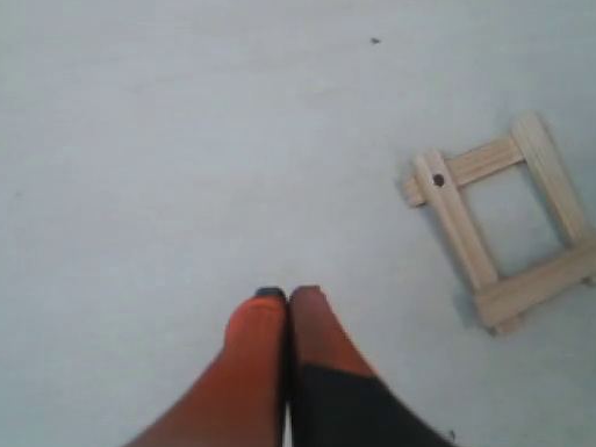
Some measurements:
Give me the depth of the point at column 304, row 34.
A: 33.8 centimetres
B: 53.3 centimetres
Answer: A: 33.8 centimetres
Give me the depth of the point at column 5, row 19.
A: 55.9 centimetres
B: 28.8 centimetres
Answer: B: 28.8 centimetres
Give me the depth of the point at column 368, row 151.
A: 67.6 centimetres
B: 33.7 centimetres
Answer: B: 33.7 centimetres
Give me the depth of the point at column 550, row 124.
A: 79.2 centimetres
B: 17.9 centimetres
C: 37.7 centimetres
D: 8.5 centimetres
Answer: C: 37.7 centimetres
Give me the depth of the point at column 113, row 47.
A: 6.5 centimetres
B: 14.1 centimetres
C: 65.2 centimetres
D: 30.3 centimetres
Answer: D: 30.3 centimetres
